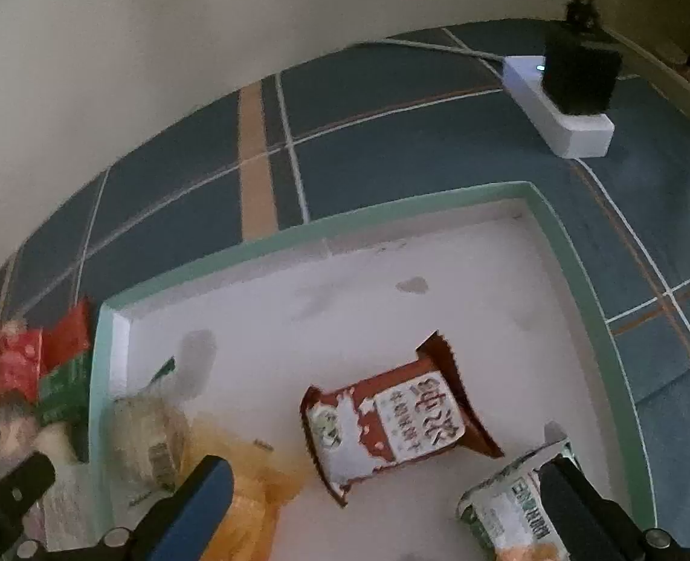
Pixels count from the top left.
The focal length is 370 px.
Input: distance from camera to the white tray at (572, 265) (millimeters)? No need to be exact.
Output: 158
Input: If I drew a straight line from the white tray at (572, 265) to the red-brown biscuit pack at (393, 423), how long would it be (millimeters)? No need to be exact.
Output: 115
Input: Judging by depth only, is the red-brown biscuit pack at (393, 423) nearer to the viewer than point (164, 369)? Yes or no?
Output: yes
Input: From where the camera sits, does point (518, 51) lie nearer than point (423, 131)? Yes or no?
Output: no
Input: I need to know which is nearer the camera, point (293, 369) or point (350, 116).
Output: point (293, 369)
Input: Of point (377, 129) and point (593, 392), which has the smaller depth?
Output: point (593, 392)
